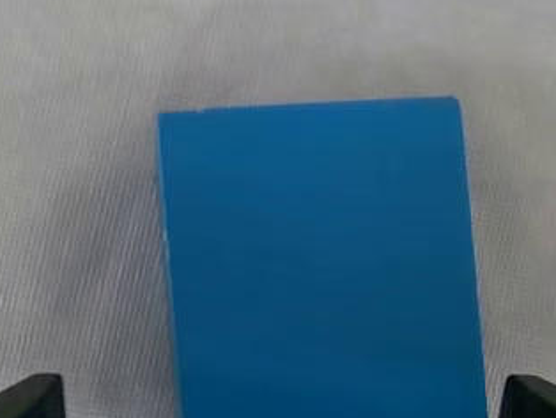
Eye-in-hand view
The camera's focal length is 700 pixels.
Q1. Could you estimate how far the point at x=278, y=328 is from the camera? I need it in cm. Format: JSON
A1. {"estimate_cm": 8.6}

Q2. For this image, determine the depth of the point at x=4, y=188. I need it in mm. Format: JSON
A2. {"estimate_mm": 118}

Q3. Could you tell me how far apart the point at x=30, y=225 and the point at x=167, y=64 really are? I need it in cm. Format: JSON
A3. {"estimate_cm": 3.7}

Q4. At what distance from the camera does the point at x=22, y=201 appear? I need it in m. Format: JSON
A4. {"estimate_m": 0.118}

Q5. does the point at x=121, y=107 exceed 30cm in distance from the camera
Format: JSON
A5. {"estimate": false}

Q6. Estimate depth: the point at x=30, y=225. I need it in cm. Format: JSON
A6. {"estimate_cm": 11.8}

